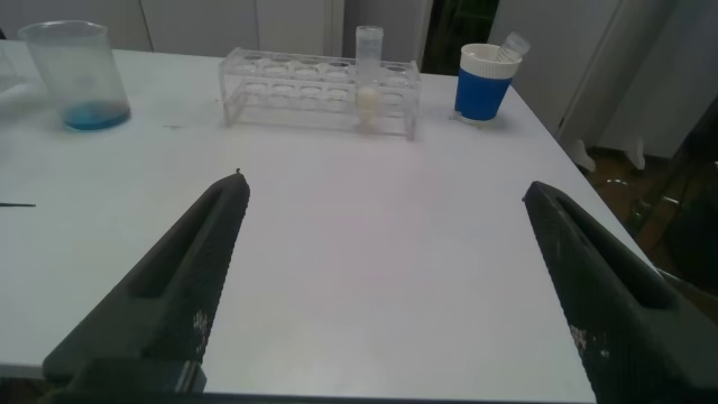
Picture this frame reflected across its horizontal center line. On which side of the test tube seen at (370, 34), right or left, does the cup land? -> right
Suppose you trimmed away the left half of the picture. Would most of the cup remain? -> yes
